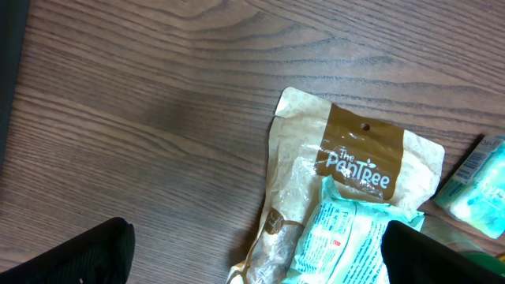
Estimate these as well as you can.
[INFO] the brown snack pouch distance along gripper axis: 4.2 in.
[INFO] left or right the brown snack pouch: Right.
